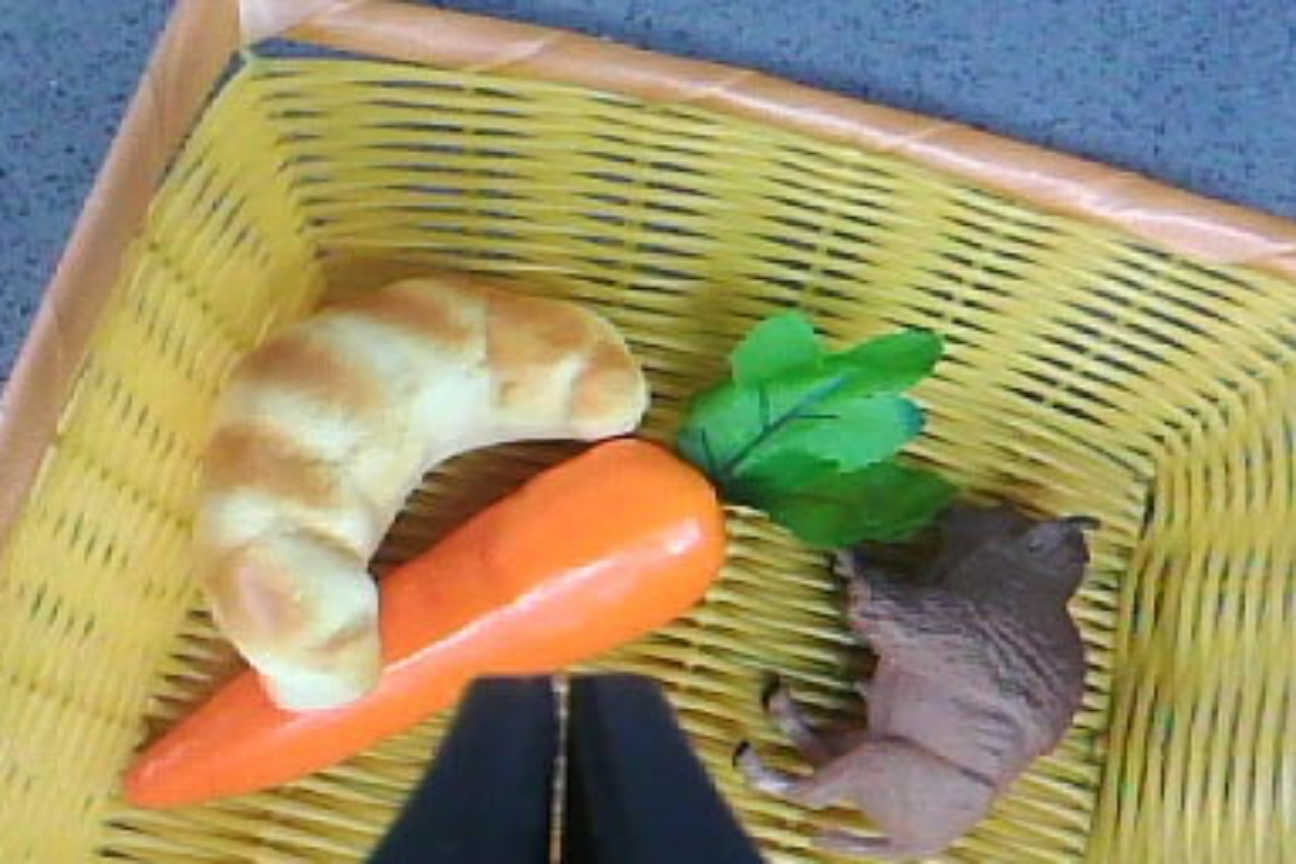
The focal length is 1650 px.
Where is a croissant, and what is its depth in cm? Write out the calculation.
Position in the image: (430, 366)
Edges: (214, 614), (533, 299)
Size in the image = √((533 − 214)² + (614 − 299)²) = 448 px
True size ≈ 9.7 cm
Depth = focal length × true size / size in the image = 1650 × 9.7 / 448 = 35.7 cm
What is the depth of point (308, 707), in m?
0.329
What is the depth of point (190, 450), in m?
0.364
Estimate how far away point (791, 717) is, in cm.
36.5
